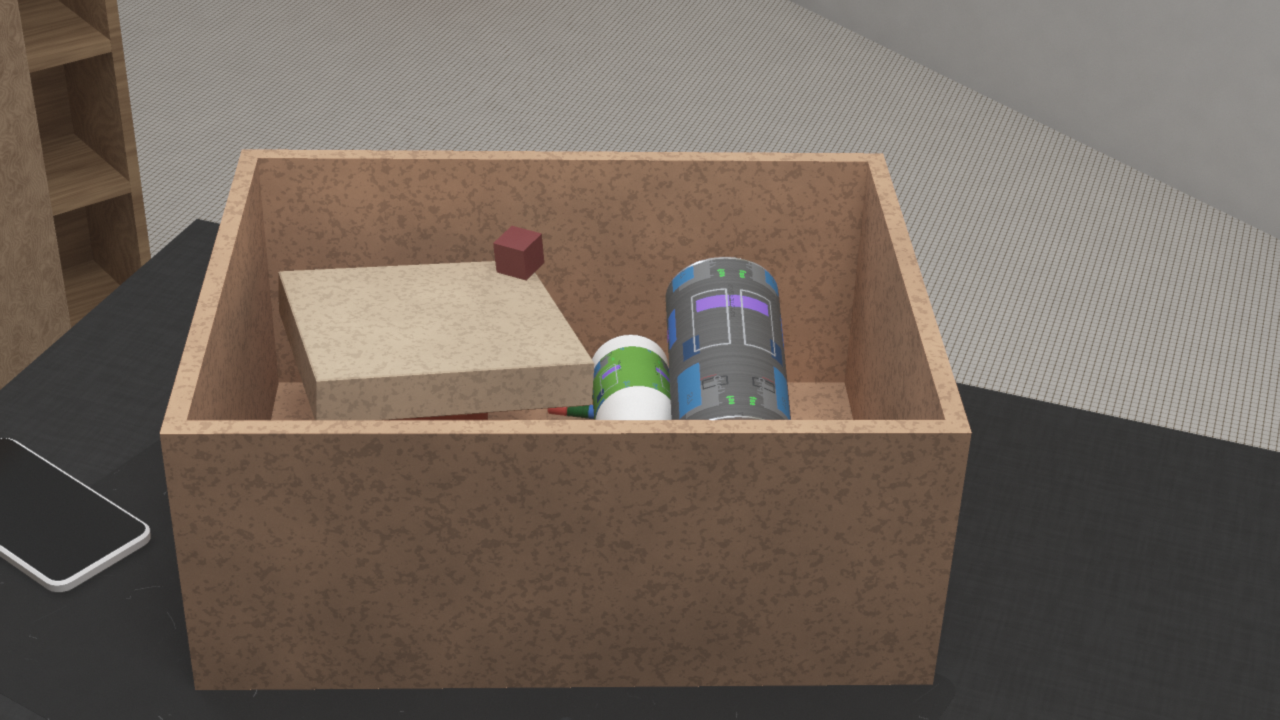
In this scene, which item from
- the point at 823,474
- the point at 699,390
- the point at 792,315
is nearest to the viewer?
the point at 823,474

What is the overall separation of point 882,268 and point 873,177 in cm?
6.7

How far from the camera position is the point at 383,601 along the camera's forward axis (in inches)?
39.03

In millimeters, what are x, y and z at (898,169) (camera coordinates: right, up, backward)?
(481, 355, -3533)

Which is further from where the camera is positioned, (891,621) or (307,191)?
(307,191)

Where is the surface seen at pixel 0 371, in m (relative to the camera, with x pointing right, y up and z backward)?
(-0.501, -0.009, -1.487)

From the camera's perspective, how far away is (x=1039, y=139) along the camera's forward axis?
365.2 centimetres

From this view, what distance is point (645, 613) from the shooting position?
3.291 feet

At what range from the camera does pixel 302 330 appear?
107.1cm

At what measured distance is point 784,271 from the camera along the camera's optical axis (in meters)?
1.228

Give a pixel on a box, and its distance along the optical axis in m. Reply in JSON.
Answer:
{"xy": [430, 342], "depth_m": 1.069}

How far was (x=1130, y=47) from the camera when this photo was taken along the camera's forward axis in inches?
136.82

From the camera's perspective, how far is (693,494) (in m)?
0.960

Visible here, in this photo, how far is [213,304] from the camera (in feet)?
3.365

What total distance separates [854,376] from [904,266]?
17.0 centimetres

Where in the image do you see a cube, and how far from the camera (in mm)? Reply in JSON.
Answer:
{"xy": [518, 253], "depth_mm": 1150}

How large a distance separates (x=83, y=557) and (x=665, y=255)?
1.318ft

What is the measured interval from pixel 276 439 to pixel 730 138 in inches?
108.27

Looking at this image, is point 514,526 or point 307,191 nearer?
point 514,526
